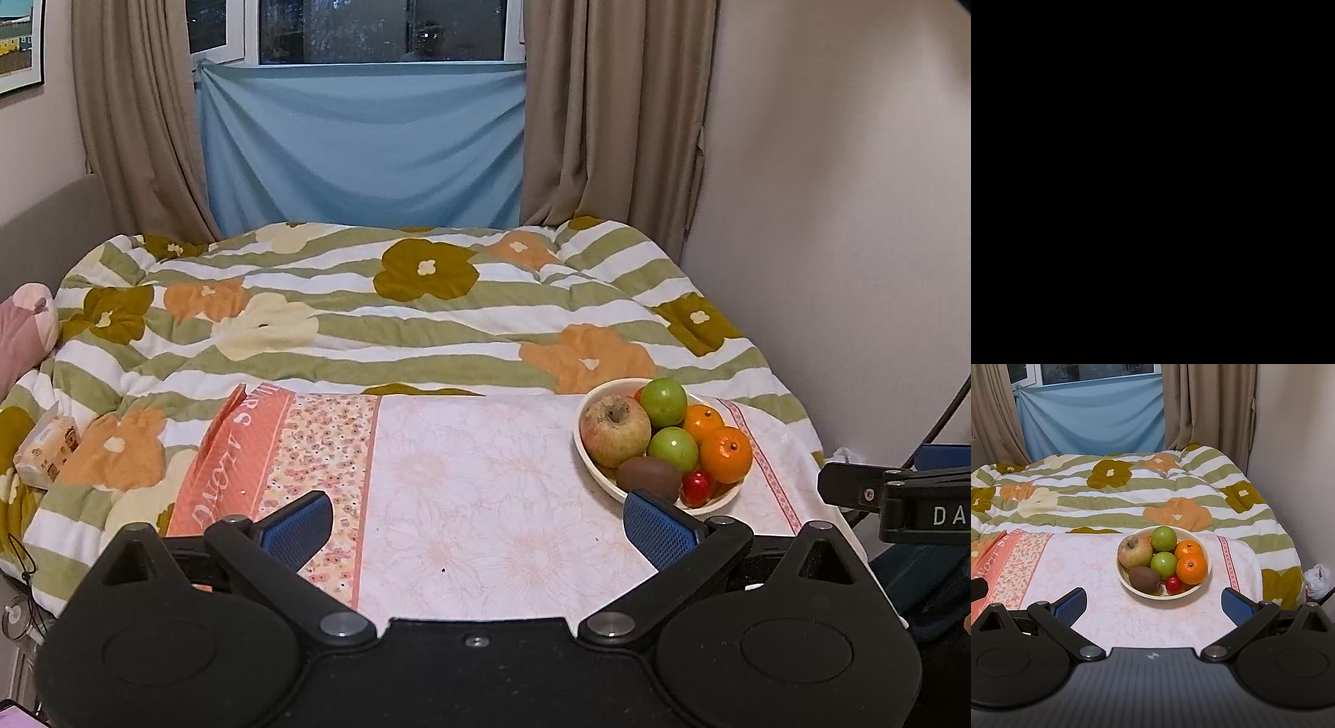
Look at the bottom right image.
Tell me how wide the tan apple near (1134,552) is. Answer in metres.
Roughly 0.074 metres.
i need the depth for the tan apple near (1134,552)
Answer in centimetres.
Roughly 41.7 centimetres.
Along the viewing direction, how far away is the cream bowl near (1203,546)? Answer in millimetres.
Roughly 465 millimetres.
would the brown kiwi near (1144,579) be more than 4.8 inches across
No.
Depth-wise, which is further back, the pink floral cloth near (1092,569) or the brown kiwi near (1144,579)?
The pink floral cloth.
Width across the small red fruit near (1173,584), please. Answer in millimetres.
Roughly 34 millimetres.
